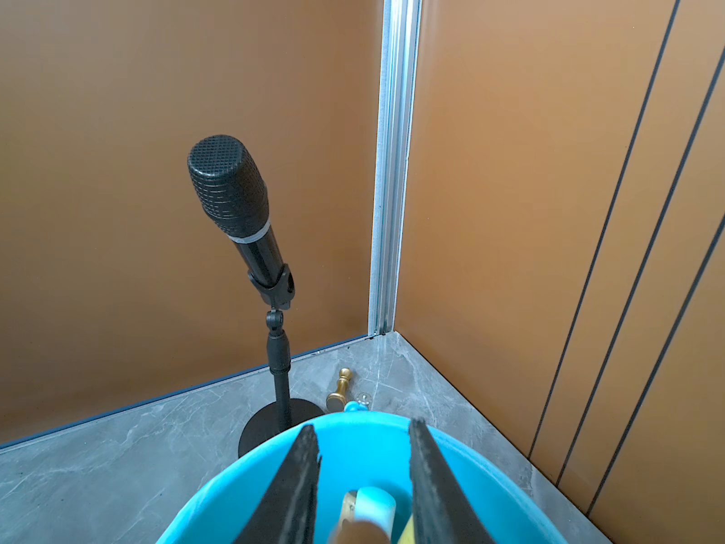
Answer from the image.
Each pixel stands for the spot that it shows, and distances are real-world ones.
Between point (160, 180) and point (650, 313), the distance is 22.3 inches.
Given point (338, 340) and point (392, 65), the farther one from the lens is point (338, 340).
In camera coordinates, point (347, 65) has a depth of 18.5 inches.
